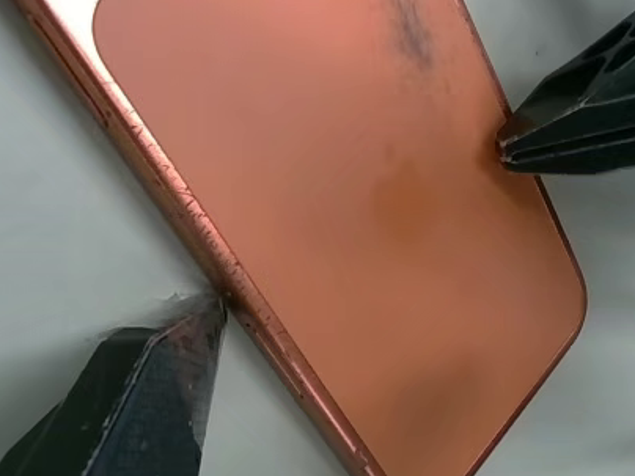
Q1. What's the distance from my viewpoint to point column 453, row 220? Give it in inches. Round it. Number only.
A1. 5

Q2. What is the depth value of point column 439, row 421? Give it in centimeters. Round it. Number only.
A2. 12

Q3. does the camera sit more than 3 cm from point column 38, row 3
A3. yes

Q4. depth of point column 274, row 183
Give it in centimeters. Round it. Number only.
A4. 10

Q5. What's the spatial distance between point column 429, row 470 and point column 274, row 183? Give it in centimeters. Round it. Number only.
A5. 6

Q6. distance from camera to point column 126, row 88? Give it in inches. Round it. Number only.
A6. 3

